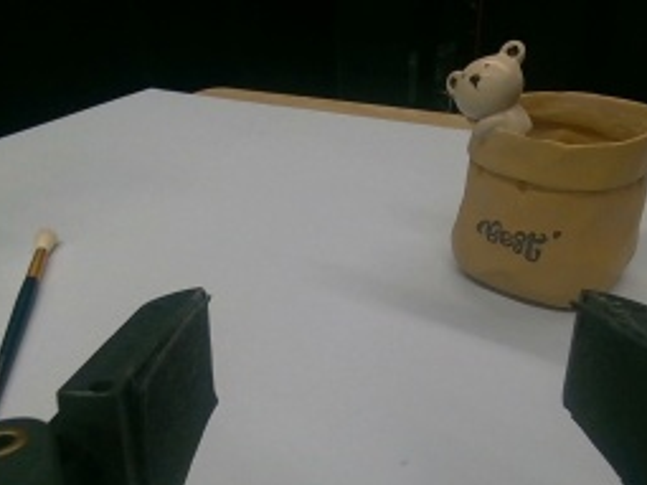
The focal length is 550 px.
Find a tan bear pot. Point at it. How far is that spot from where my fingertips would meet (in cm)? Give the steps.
Where the fingertips would meet: pixel (385, 336), depth ≈ 11.2 cm
Tan bear pot: pixel (556, 181), depth ≈ 21.5 cm
Ahead = object depth - fingertip depth = 21.5 - 11.2 = 10.3 cm
Right of the fingertips ≈ 7.5 cm
Down from the fingertips ≈ -5.4 cm
Total distance = sqrt(ahead^2 + right^2 + down^2) = sqrt(10.3^2 + 7.5^2 + (-5.4)^2) = 13.8 cm
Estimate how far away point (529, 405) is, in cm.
20.5
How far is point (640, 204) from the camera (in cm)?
22.8
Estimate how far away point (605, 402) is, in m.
0.087
